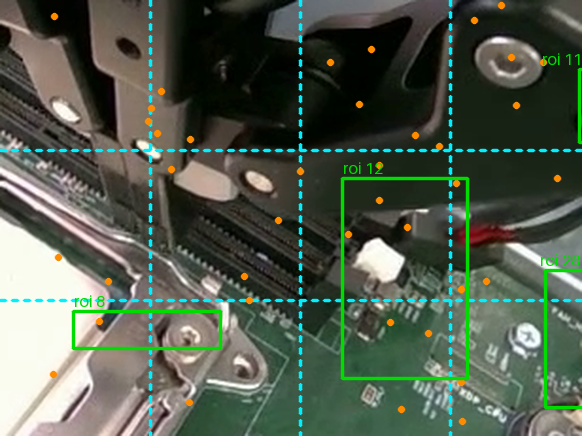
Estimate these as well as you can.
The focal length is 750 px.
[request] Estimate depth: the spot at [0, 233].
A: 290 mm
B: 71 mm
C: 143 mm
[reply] C
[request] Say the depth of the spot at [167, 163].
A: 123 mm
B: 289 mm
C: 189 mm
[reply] A
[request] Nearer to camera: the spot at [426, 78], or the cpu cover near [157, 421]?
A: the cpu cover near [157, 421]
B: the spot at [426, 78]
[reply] B
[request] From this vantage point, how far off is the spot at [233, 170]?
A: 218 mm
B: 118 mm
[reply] B
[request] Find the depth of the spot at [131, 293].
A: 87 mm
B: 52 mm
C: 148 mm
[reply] C
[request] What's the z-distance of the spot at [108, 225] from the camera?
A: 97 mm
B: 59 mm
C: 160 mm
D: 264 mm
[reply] C
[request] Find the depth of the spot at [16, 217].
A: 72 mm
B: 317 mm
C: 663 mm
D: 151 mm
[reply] D
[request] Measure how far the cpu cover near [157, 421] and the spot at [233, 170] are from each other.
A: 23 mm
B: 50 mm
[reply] B
